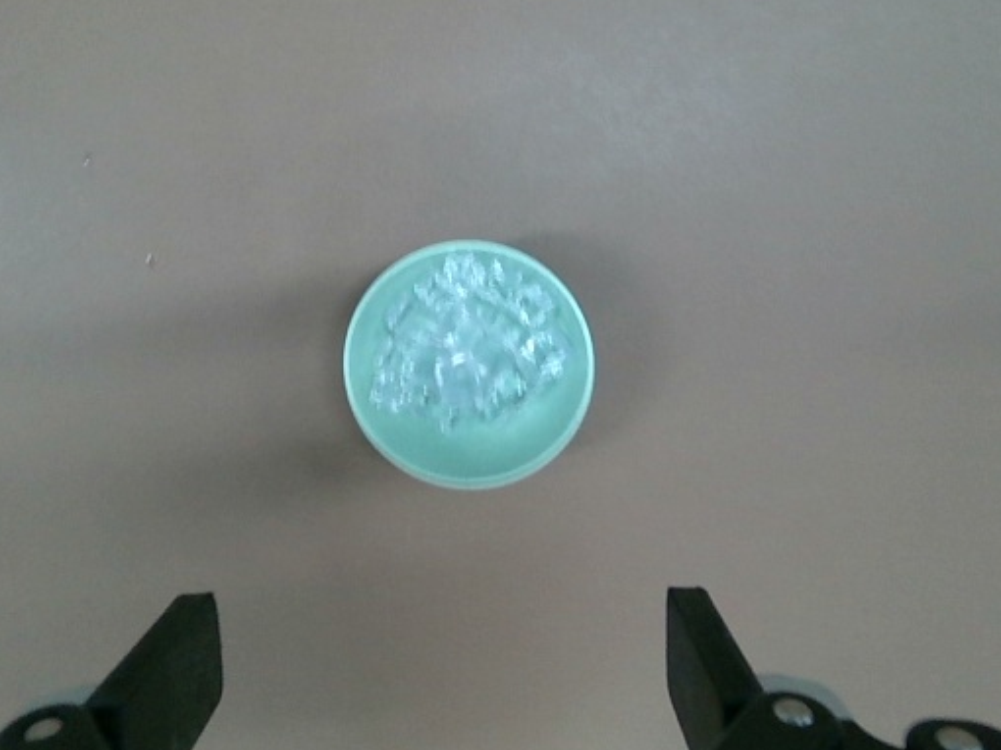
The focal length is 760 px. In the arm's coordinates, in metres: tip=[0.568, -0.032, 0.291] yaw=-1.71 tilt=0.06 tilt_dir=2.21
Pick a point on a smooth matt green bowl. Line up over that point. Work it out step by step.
Smooth matt green bowl: at (499, 452)
Where the gripper would land: (488, 359)
Gap right in the image ≈ 0.006 m
Gap up in the image ≈ -0.053 m
Image right, in the arm's axes = (cos(yaw), sin(yaw)) = (cos(-1.71), sin(-1.71)) = (-0.139, -0.990)
Image up, in the arm's axes = (-sin(yaw), cos(yaw)) = (0.990, -0.139)
Move = gap right · image right + gap up · image up = 0.006 · (-0.139, -0.990) + (-0.053) · (0.990, -0.139) = (-0.053, 0.001) m
New position = tip + move = (0.568, -0.032) + (-0.053, 0.001) = (0.515, -0.031) m
Length of the move = √((-0.053)² + 0.001²) = 0.053 m
Lined up before the move (within 0.02 m)? 0.053 ≥ 0.02, so no
